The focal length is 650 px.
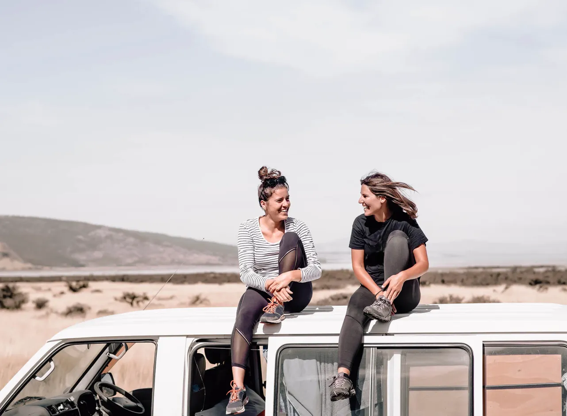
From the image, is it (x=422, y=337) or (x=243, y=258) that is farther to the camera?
(x=243, y=258)

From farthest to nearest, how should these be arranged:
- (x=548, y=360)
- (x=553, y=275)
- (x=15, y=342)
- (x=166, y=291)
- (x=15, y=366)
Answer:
(x=553, y=275) > (x=166, y=291) > (x=15, y=342) > (x=15, y=366) > (x=548, y=360)

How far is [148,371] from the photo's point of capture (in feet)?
26.5

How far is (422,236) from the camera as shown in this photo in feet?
14.5

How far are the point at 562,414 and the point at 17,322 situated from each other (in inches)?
807

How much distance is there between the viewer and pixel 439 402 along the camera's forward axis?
136 inches

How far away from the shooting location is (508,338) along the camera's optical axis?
11.2ft

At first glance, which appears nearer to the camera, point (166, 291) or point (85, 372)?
point (85, 372)

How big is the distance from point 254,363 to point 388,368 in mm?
916

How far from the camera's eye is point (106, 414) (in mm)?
4512

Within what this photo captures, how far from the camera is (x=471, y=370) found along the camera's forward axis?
3422 mm

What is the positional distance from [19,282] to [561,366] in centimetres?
5802

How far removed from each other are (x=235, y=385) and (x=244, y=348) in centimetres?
25

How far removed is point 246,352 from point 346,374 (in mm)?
599

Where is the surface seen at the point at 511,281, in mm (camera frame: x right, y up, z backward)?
(15884, -5161, -45312)

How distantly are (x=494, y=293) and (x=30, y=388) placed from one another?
33.0 m

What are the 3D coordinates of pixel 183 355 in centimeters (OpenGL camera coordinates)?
(-57, -84, -370)

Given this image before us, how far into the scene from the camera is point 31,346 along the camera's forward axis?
50.4 ft

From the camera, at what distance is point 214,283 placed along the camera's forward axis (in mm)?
54531

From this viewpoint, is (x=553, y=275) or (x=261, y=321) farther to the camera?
(x=553, y=275)

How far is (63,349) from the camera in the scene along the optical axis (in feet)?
12.9

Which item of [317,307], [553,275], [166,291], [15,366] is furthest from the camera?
[553,275]

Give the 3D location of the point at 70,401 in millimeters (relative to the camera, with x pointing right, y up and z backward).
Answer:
(-1429, -1299, -4355)
